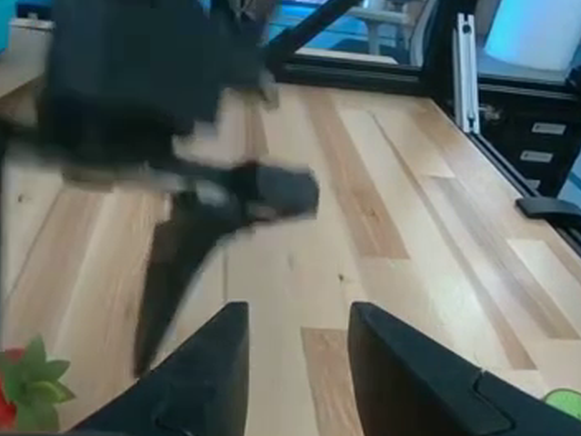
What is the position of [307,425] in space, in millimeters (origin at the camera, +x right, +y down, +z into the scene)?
(8, 98, 251)

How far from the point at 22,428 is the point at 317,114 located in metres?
0.460

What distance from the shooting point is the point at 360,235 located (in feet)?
1.320

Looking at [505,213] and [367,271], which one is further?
[505,213]

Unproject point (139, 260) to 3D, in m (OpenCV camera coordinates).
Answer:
(-0.097, 0.027, 0.337)

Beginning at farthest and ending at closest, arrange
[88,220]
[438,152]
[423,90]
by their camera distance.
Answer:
[423,90]
[438,152]
[88,220]

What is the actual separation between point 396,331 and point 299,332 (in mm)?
218

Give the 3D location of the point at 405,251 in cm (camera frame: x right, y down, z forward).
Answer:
(8.2, 2.5, 39.1)

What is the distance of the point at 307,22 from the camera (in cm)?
65.7

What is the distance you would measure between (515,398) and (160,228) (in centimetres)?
18.9

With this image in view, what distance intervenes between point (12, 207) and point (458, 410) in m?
0.371

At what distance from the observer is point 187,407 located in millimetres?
61

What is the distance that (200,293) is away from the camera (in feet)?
1.047

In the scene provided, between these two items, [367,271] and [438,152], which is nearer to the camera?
[367,271]

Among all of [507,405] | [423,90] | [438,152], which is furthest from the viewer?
[423,90]

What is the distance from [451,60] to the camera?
677 millimetres

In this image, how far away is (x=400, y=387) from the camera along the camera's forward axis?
7.8cm

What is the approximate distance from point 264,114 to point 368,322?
1.660ft

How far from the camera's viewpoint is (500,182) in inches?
20.45

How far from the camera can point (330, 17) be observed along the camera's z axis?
25.73 inches

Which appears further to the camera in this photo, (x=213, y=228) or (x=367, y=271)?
(x=367, y=271)

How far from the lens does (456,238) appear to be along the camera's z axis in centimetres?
41.8

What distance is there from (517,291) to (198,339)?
333 millimetres
